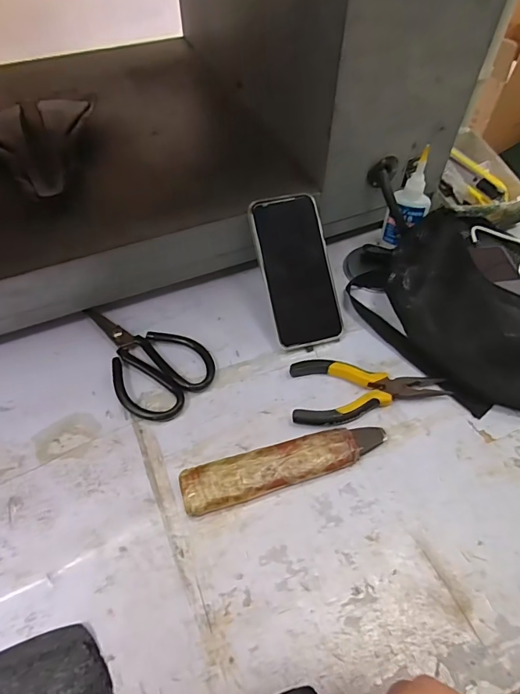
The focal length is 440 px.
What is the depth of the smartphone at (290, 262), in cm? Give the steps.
Opposite edges: (279, 197), (312, 346)
True size across the line of sight ≈ 16.6 cm
Size in pixels = √((312 − 279)² + (346 − 197)²) = 153 px
Depth = focal length × true size ÷ size in pixels = 440 × 16.6 ÷ 153 = 47.7 cm
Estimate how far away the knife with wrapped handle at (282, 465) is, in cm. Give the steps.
Opposite edges: (181, 497), (386, 434)
True size across the line of sight ≈ 19.2 cm
Size in pixels = √((386 − 181)² + (497 − 434)²) = 214 px
Depth = focal length × true size ÷ size in pixels = 440 × 19.2 ÷ 214 = 39.5 cm
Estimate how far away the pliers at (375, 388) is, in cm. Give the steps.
Opposite edges: (293, 378), (436, 379)
True size across the line of sight ≈ 14.2 cm
Size in pixels = √((436 − 293)² + (379 − 378)²) = 143 px
Depth = focal length × true size ÷ size in pixels = 440 × 14.2 ÷ 143 = 43.7 cm
